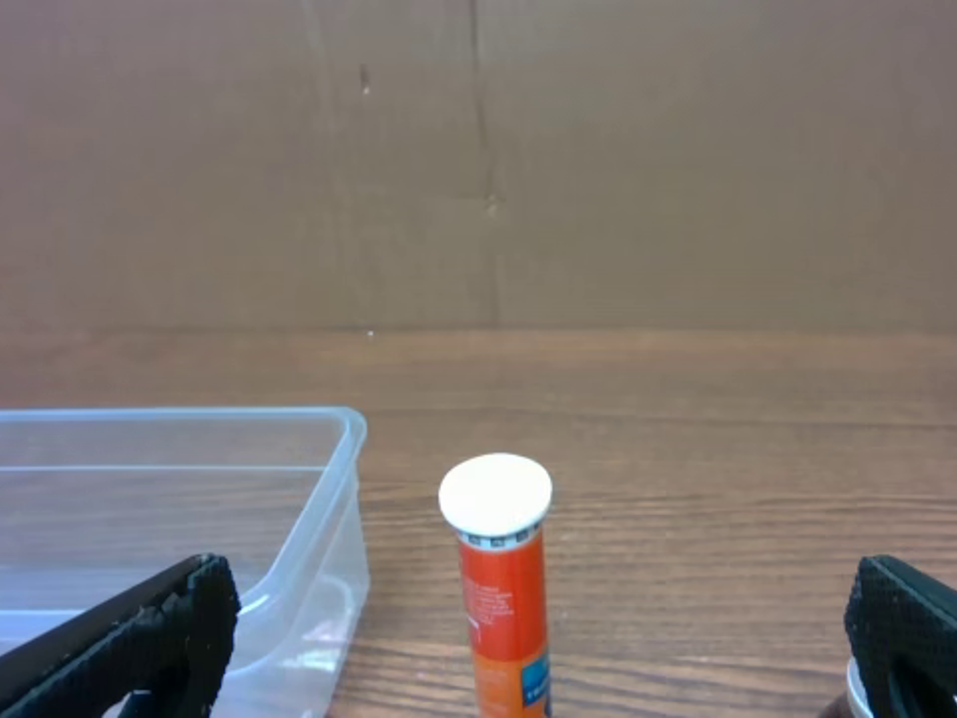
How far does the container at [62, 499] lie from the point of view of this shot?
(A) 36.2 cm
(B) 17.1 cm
(A) 36.2 cm
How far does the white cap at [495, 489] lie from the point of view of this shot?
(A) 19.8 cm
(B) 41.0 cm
(A) 19.8 cm
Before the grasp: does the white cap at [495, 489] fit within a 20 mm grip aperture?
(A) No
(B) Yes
(A) No
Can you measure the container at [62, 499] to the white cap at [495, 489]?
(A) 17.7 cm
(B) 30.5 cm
(B) 30.5 cm
